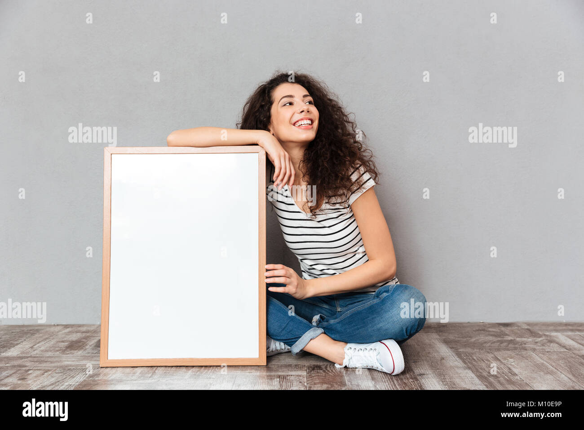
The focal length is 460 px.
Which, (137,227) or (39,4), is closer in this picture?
(137,227)

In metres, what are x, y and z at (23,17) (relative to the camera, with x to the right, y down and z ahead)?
(-1.11, -0.81, 1.90)

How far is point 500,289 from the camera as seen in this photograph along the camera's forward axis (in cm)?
192

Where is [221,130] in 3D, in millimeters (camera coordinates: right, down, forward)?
(-209, -250, 1374)

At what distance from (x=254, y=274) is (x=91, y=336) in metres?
0.82

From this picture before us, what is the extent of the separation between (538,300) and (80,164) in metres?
1.99

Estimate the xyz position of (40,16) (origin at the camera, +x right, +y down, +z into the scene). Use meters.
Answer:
(-1.03, -0.81, 1.90)

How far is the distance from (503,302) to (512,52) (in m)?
1.03

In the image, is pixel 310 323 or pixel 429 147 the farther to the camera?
pixel 429 147

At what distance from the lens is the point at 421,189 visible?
192cm

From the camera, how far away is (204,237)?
1355 millimetres

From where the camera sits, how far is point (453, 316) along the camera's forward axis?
1919mm

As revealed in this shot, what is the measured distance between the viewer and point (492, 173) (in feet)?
6.27

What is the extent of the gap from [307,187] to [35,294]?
128cm

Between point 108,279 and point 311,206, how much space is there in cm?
64

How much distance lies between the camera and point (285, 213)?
148 cm

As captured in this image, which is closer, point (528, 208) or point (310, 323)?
point (310, 323)

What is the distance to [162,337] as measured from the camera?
135 centimetres

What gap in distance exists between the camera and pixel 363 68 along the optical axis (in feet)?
6.23

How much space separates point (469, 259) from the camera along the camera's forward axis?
1.92 meters

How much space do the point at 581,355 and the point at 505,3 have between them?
4.51 feet
